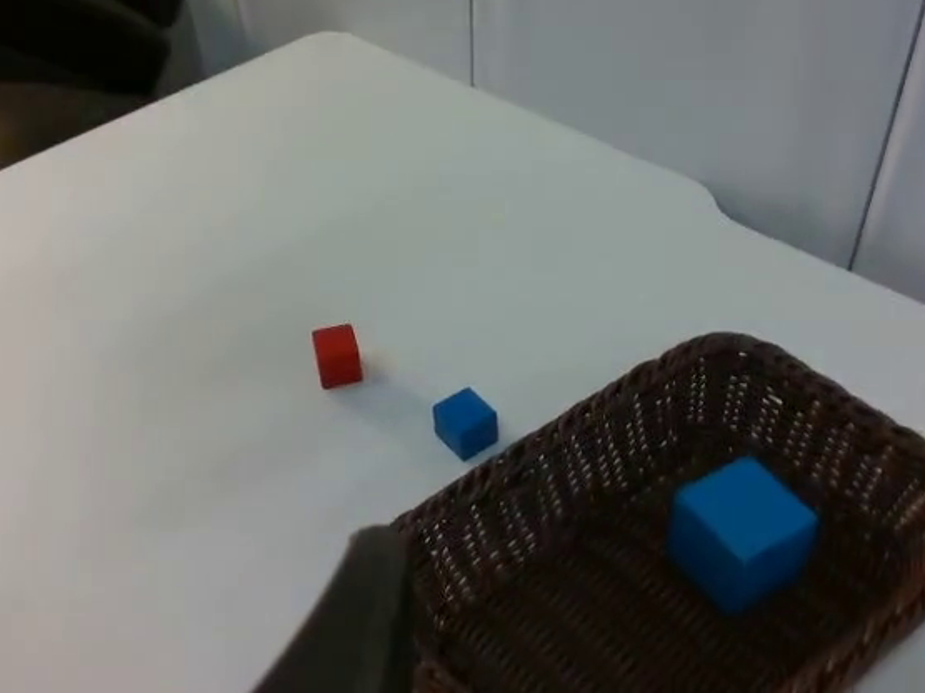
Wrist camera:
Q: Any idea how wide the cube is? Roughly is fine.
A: Maybe 7 centimetres.
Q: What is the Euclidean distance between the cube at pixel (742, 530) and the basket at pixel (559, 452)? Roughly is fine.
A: Close to 10 centimetres.
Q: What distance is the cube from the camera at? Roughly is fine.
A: Roughly 51 centimetres from the viewpoint.
